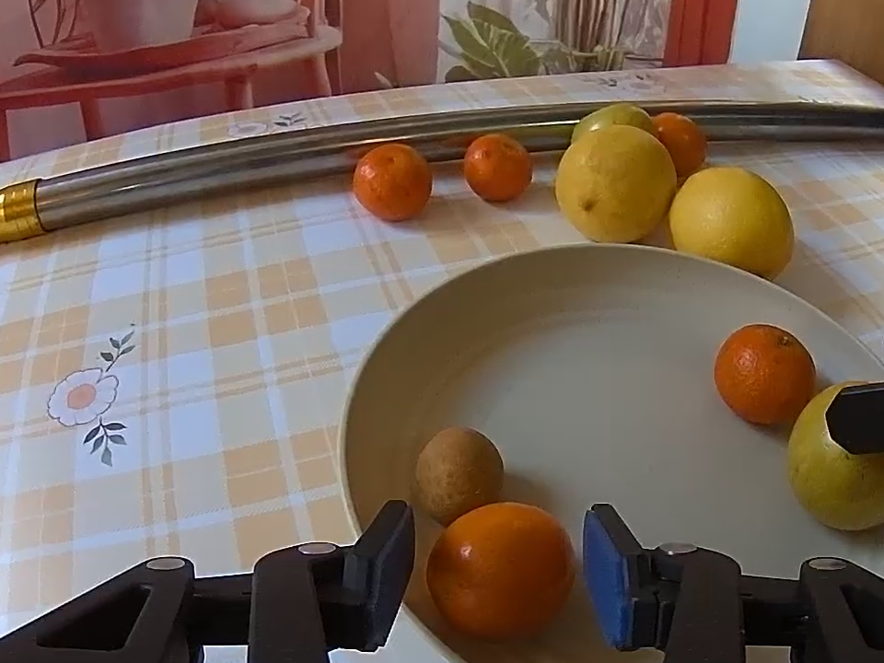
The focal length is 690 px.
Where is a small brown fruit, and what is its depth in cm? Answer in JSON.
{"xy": [459, 474], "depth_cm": 18.8}
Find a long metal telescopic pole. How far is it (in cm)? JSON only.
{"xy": [324, 161], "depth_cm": 34.5}
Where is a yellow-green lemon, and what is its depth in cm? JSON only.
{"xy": [854, 470], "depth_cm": 18.0}
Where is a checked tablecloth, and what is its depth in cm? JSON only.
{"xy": [48, 331], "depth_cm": 25.8}
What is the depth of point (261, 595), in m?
0.087
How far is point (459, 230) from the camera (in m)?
0.327
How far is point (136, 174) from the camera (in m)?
0.317
